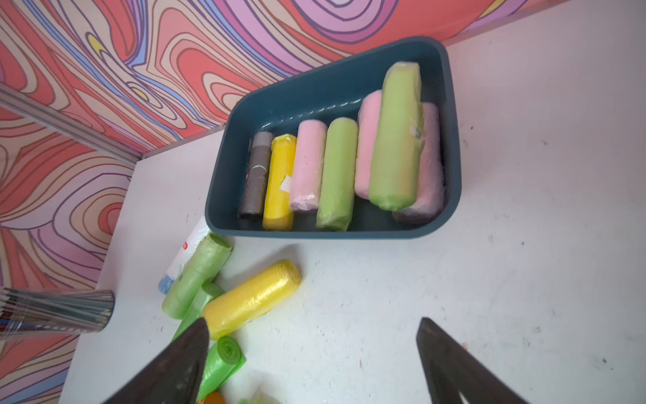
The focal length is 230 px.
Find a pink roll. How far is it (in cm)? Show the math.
Position in the image: (313, 129)
Edge pixels: (302, 211), (314, 120)
Apparent size = sqrt((314 - 302)**2 + (211 - 120)**2) = 92 px
True size ~ 13.4 cm
Depth = focal length * true size / apparent size = 230 * 13.4 / 92 = 33.5 cm
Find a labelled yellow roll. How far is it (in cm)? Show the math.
Position in the image: (259, 295)
Edge pixels: (242, 283), (261, 315)
Apparent size = sqrt((261 - 242)**2 + (315 - 283)**2) = 37 px
True size ~ 4.9 cm
Depth = focal length * true size / apparent size = 230 * 4.9 / 37 = 30.5 cm
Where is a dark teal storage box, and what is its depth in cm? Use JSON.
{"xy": [324, 94], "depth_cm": 38.3}
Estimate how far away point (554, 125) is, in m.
0.257
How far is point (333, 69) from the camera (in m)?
0.344
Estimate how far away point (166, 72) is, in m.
0.471
